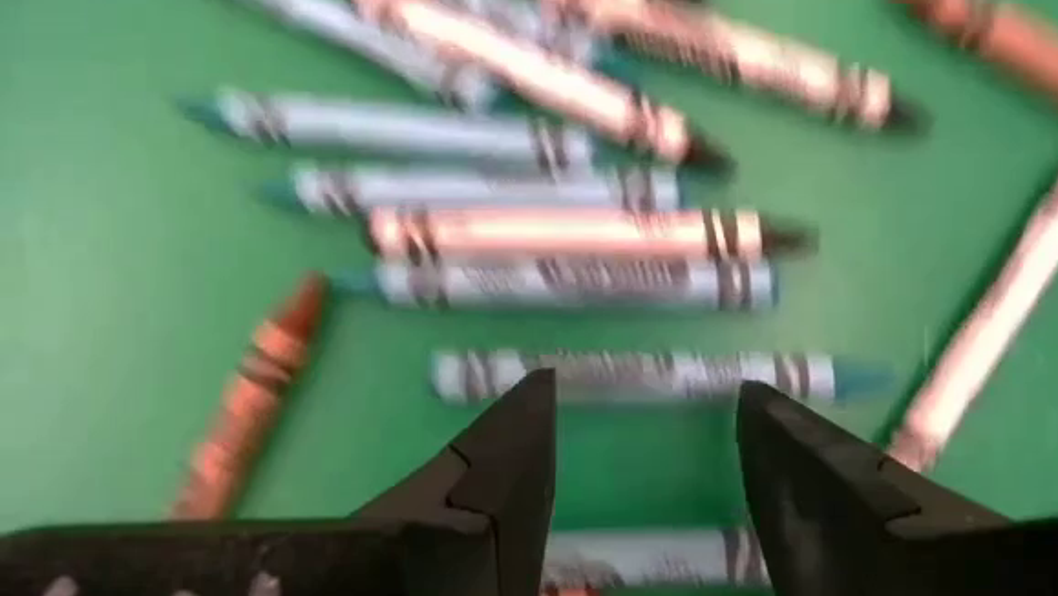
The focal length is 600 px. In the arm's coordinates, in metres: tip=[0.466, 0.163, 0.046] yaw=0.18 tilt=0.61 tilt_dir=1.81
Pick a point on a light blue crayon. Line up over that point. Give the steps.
Light blue crayon: at (638, 372)
Going straight down, the gripper lands at: (643, 413)
Gap right in the image ≈ -0.002 m
Gap up in the image ≈ 0.008 m
Image right, in the arm's axes = (cos(yaw), sin(yaw)) = (cos(0.18), sin(0.18)) = (0.984, 0.179)
Image up, in the arm's axes = (-sin(yaw), cos(yaw)) = (-0.179, 0.984)
Move = gap right × image right + gap up × image up = -0.002 × (0.984, 0.179) + 0.008 × (-0.179, 0.984) = (-0.003, 0.008) m
Target = tip + move = (0.466, 0.163) + (-0.003, 0.008) = (0.463, 0.171) m
Distance to move = √((-0.003)² + 0.008²) = 0.009 m
Lined up to begin with (within 0.02 m)? 0.009 < 0.02, so yes
